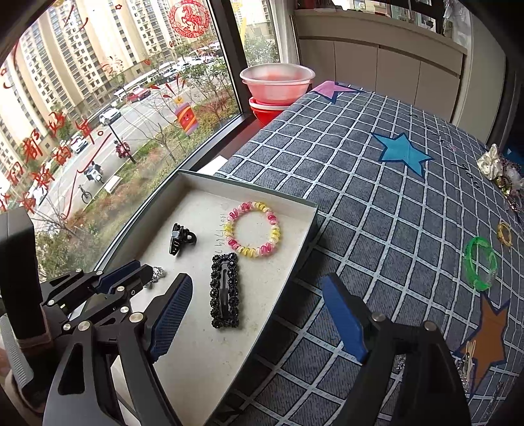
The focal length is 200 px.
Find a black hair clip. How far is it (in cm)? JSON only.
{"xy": [224, 292], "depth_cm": 19.1}
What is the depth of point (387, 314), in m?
0.156
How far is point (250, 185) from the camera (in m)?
0.234
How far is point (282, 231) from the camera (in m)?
0.226
